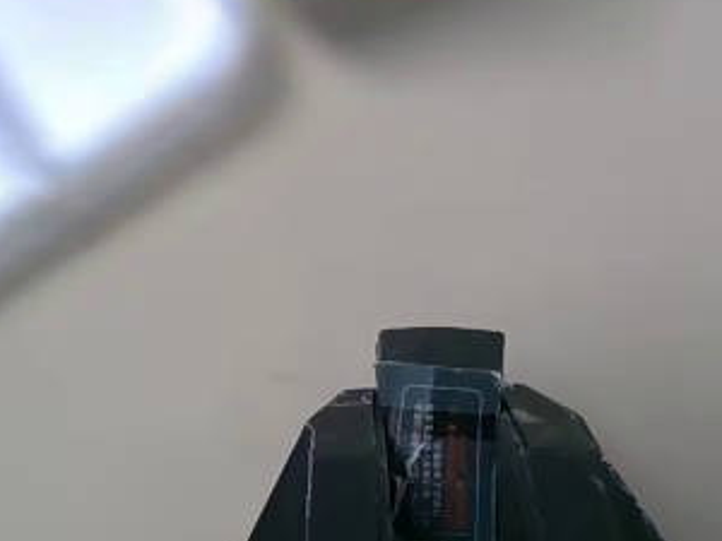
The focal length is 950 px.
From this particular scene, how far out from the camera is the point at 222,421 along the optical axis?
0.16 m

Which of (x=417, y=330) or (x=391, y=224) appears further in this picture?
(x=391, y=224)

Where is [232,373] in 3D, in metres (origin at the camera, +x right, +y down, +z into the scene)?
(-0.022, 0.018, 0.159)

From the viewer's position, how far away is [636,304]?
6.38 inches

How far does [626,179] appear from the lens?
168 mm

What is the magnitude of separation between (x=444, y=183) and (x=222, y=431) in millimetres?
57

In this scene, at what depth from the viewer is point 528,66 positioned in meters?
0.17

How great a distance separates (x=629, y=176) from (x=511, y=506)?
0.09 meters

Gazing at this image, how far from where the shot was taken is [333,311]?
0.16m

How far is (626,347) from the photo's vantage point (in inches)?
6.31

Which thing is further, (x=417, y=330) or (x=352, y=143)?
(x=352, y=143)

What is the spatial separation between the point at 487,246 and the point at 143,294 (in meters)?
0.06

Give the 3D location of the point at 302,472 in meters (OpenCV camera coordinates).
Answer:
(-0.006, 0.022, 0.100)

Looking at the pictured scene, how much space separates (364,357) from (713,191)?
67 mm

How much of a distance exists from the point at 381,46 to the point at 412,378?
83 millimetres

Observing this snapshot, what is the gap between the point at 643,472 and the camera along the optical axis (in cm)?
15.5

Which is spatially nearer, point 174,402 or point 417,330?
point 417,330

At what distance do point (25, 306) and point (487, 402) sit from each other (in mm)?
88

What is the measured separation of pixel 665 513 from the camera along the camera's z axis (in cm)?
15.3

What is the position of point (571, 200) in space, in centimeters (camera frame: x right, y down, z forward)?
(3.6, -1.2, 16.7)

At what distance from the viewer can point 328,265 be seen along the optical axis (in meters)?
0.16
